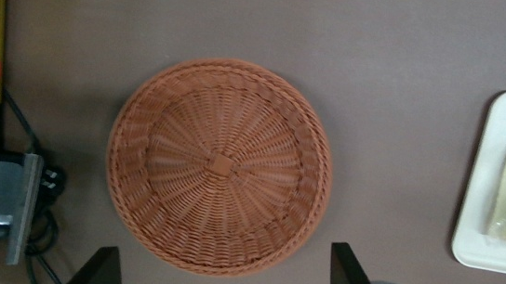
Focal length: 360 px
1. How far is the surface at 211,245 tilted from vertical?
40°
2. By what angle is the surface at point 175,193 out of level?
2°
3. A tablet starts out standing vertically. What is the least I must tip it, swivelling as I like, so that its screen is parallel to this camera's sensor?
78°
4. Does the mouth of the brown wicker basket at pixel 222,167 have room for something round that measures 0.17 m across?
Yes
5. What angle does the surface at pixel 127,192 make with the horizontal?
60°
